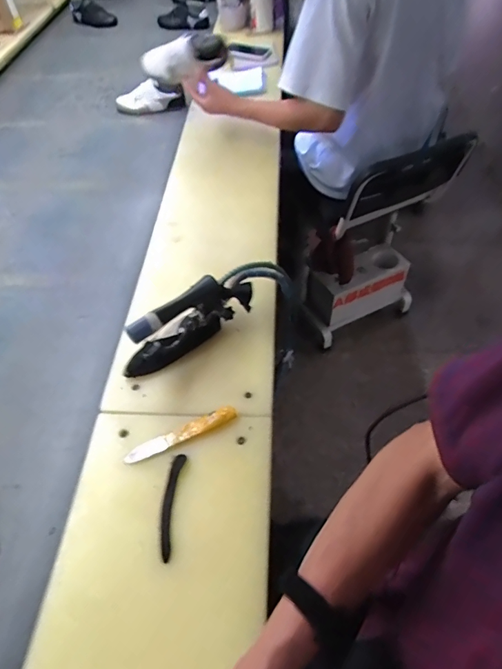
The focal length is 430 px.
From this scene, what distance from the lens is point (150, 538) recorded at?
557 mm

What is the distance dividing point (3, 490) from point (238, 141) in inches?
33.54

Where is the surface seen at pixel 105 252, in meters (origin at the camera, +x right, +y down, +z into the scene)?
(-0.318, -0.180, 0.948)

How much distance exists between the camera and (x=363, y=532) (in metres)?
0.38

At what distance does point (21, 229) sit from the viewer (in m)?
1.01

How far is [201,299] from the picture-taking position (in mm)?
706

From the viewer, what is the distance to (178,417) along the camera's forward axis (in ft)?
2.18

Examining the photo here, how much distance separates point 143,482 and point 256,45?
1.47m

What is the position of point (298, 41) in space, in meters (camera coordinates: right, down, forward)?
(0.096, -0.591, 0.874)

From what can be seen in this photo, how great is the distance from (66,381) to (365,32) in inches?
33.77

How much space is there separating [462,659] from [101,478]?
0.47 m

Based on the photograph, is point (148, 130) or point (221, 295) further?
point (148, 130)

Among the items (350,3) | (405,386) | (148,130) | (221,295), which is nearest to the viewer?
(221,295)

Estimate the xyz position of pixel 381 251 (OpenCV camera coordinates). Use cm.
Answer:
(44.6, -28.4, 148.3)

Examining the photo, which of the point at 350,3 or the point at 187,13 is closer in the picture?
the point at 350,3

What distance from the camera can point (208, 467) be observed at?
0.61m

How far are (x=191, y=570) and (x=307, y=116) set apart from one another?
0.98m

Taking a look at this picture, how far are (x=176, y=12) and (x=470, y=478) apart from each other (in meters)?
1.98

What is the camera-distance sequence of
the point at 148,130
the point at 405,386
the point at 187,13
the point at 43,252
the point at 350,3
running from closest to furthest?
the point at 350,3 → the point at 43,252 → the point at 148,130 → the point at 405,386 → the point at 187,13

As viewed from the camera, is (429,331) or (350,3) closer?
(350,3)

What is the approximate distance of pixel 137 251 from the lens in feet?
3.07

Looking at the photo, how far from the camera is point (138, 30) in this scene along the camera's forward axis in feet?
5.25

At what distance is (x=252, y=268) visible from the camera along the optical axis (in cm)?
74.0
